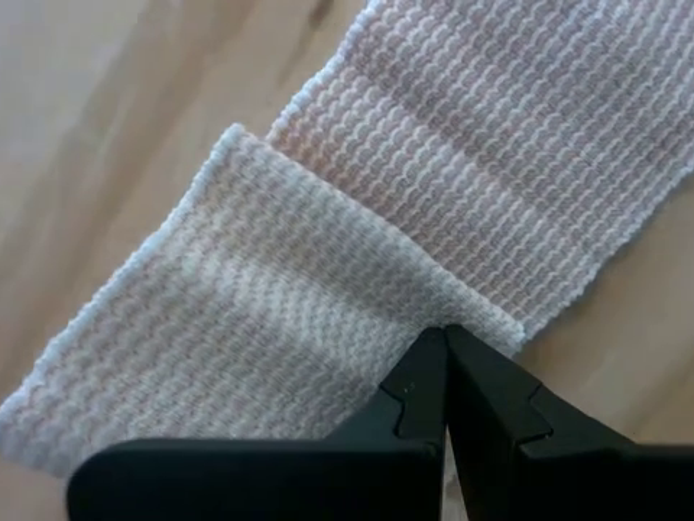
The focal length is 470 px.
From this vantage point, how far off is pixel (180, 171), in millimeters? ~109 millimeters
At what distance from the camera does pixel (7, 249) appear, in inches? ~4.7 inches
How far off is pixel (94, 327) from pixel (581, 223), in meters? ~0.104 meters
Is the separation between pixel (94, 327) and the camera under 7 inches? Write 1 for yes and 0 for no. 1
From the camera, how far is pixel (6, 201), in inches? ~4.6 inches
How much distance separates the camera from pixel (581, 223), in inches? ~3.8 inches
